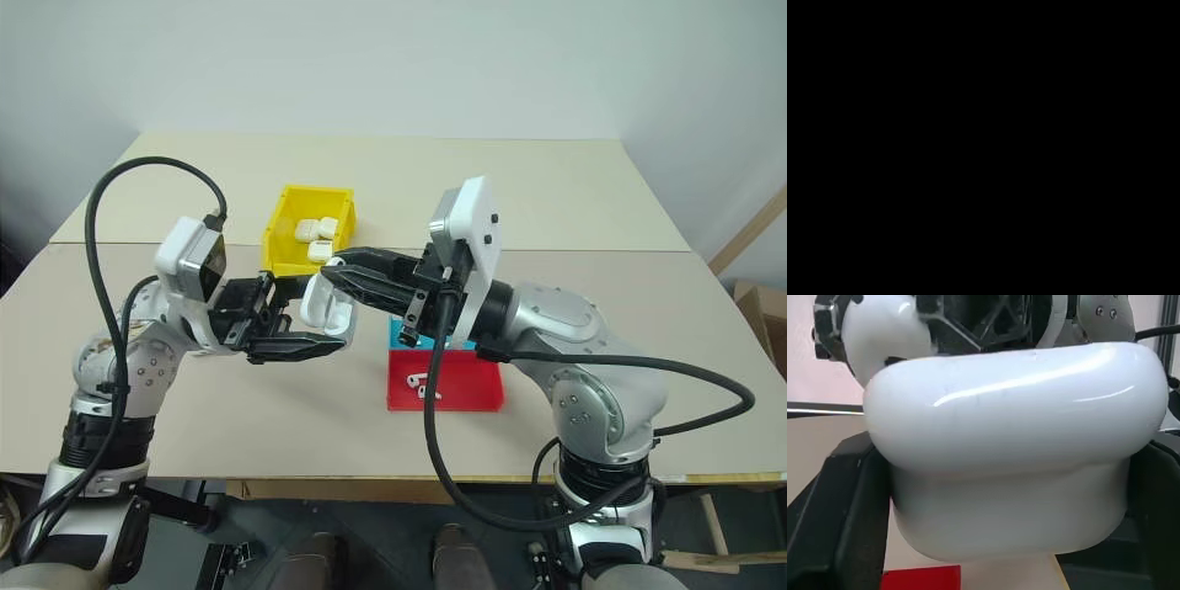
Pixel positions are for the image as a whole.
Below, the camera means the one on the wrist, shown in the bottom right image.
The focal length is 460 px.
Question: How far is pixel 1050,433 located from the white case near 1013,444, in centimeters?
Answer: 0.6 cm

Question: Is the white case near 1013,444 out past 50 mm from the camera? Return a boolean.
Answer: True

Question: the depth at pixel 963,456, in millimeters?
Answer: 77 mm

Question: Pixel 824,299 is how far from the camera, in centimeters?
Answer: 9.5 cm

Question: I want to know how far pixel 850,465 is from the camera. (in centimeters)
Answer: 7.8 cm

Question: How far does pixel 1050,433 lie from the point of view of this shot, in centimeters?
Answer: 7.6 cm

